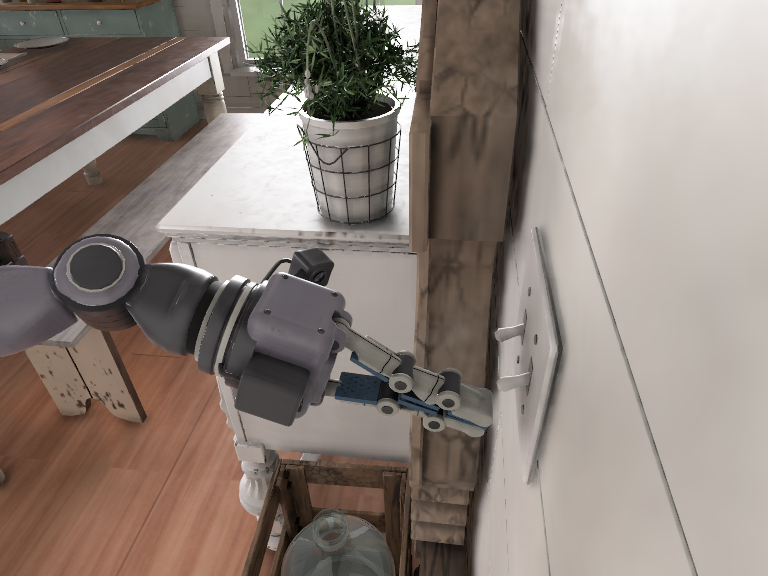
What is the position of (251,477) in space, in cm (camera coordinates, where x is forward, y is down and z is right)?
(119.0, 42.4, -29.6)

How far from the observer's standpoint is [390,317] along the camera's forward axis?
2.900 feet

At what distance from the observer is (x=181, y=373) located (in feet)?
6.316

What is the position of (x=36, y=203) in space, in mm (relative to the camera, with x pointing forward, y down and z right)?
(3067, -487, -2001)

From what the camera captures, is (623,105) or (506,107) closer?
(623,105)

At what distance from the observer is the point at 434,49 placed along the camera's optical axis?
44.5 centimetres

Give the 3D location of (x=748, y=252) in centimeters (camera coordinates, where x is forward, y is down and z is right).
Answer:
(10.2, -0.7, 7.0)

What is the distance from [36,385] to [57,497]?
21.04 inches

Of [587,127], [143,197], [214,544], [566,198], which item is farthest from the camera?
[143,197]

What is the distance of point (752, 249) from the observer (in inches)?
3.96

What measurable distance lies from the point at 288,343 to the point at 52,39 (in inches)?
129.12

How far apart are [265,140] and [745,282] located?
1085 millimetres

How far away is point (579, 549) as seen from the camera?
212mm

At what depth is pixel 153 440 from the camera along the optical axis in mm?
1689

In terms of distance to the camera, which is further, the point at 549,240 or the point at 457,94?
the point at 457,94

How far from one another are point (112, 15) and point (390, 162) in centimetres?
343.9

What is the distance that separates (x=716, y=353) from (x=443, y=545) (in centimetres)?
82.8

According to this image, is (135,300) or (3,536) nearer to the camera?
(135,300)

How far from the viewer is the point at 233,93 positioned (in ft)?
13.154

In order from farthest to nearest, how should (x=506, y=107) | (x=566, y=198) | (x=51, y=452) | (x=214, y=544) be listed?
(x=51, y=452), (x=214, y=544), (x=506, y=107), (x=566, y=198)

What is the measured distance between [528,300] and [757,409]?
253 millimetres

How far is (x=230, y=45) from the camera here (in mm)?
3804

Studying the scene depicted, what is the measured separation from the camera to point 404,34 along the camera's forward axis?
188.2 cm
